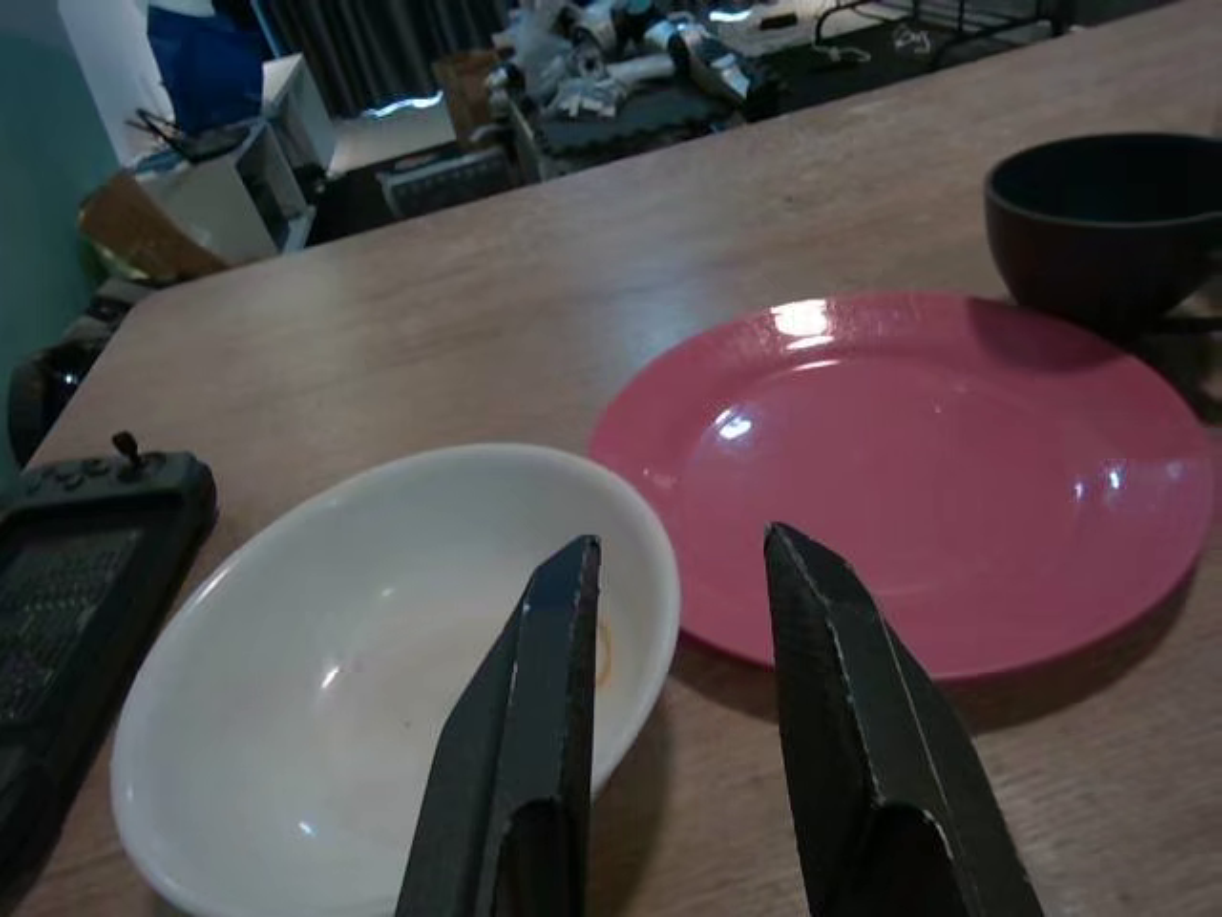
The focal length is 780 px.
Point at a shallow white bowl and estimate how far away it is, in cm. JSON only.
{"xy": [287, 707], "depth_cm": 24.0}
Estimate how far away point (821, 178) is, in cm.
52.3
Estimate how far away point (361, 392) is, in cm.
43.2
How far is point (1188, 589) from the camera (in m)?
0.224
